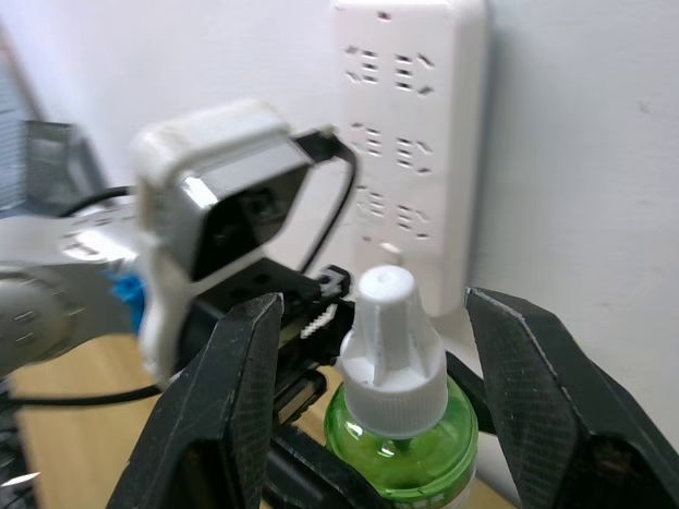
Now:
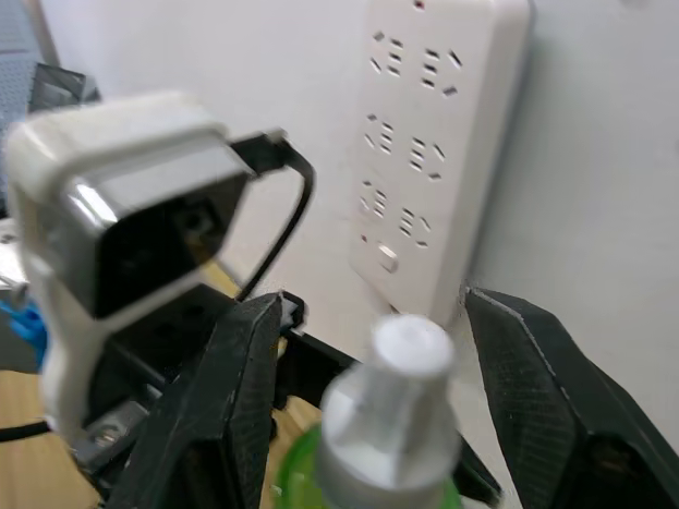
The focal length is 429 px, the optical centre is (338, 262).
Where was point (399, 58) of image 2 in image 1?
[373, 67]
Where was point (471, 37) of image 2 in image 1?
[437, 39]
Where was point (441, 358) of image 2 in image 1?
moved
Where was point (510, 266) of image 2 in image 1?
[508, 244]
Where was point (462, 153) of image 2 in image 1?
[445, 145]
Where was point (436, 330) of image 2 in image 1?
moved
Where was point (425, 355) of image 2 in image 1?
moved
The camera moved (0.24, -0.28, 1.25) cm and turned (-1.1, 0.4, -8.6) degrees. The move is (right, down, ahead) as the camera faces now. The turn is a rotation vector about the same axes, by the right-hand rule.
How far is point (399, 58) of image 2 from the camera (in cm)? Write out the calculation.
In image 1: (373, 67)
Lens distortion: small
Corrected for the turn = (373, 67) rotated by (1.1, -0.4, 8.6) degrees = (400, 64)
Parallax in y = 64 - 58 = 6 px, too small to triangulate
Estimated depth ≈ 19.7 cm
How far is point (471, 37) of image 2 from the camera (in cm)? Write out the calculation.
In image 1: (437, 39)
Lens distortion: small
Corrected for the turn = (437, 39) rotated by (1.1, -0.4, 8.6) degrees = (468, 46)
Parallax in y = 46 - 37 = 9 px, too small to triangulate
Estimated depth ≈ 16.2 cm
